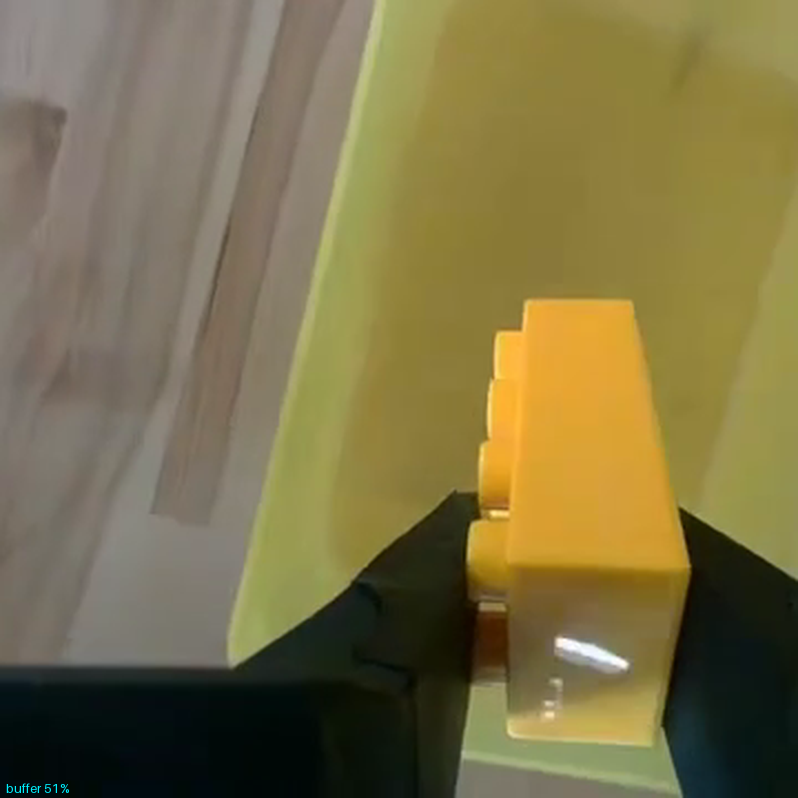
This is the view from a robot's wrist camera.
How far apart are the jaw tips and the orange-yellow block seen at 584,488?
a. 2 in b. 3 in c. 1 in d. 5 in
c
